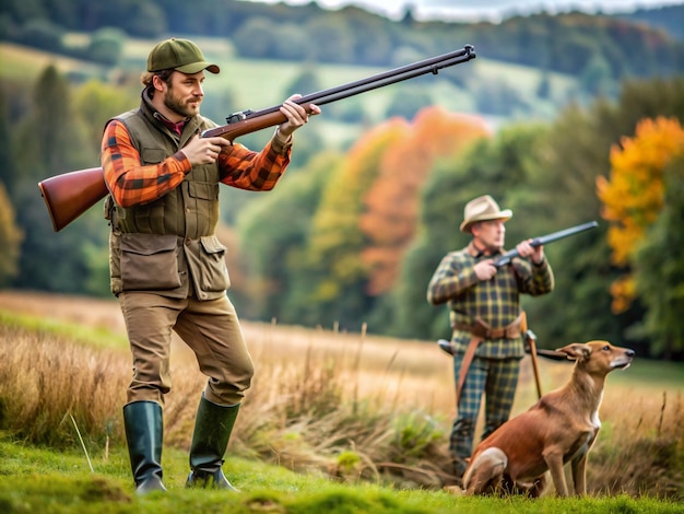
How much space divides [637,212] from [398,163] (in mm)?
25506

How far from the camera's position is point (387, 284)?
204ft

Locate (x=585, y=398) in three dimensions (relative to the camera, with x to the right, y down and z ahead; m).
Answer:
(1.77, 1.03, 7.43)

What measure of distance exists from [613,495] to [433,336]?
39.9 m

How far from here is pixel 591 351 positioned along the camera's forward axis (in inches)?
297

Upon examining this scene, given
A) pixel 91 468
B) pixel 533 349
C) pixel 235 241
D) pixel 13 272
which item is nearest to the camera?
pixel 91 468

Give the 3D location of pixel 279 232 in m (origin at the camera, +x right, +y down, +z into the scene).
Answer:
(-4.32, -1.69, 70.25)

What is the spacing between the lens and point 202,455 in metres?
6.75

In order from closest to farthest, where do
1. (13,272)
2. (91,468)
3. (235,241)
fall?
(91,468) < (13,272) < (235,241)

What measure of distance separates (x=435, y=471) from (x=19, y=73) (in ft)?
225

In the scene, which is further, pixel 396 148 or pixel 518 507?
pixel 396 148

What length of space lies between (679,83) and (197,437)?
132 ft

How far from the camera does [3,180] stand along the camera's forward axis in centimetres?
6525

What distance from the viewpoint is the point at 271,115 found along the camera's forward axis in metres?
6.61

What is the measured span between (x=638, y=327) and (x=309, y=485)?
32216 mm

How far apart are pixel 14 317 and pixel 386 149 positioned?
5282 cm

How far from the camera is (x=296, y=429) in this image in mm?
9500

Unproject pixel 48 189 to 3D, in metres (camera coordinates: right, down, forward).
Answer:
(-1.90, -0.44, 6.63)

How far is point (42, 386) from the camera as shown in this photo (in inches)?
316

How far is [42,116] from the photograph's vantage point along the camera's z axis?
66.9 m

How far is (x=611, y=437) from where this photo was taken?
9.95 metres

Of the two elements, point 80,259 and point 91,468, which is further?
point 80,259

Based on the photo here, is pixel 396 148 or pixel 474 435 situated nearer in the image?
pixel 474 435
